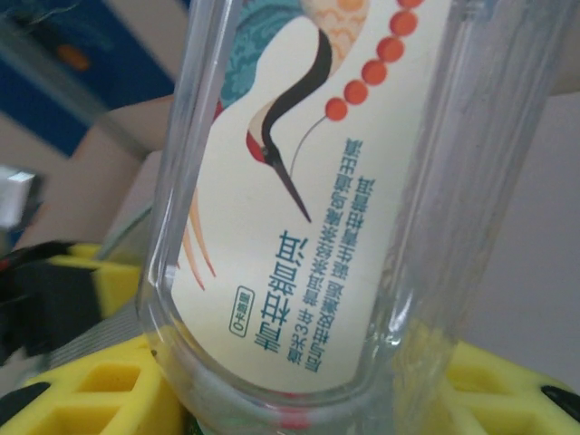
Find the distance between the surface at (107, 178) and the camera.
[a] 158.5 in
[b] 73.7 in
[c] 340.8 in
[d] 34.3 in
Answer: d
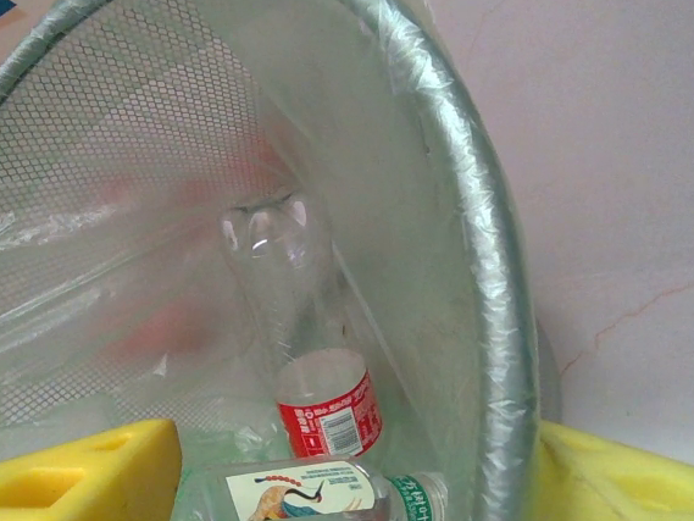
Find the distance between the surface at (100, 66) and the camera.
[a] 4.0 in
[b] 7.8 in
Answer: b
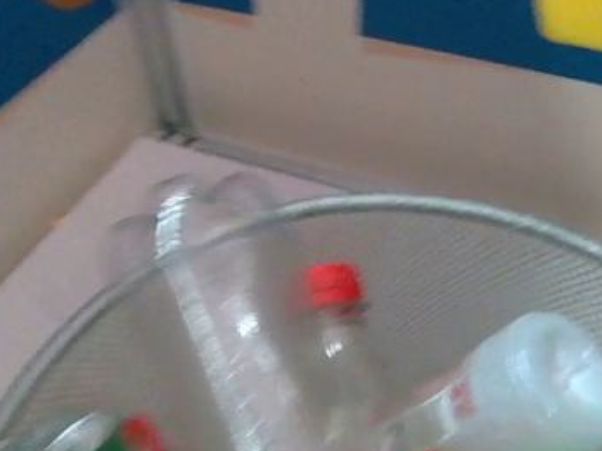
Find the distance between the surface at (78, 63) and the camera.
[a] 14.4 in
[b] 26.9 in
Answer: b
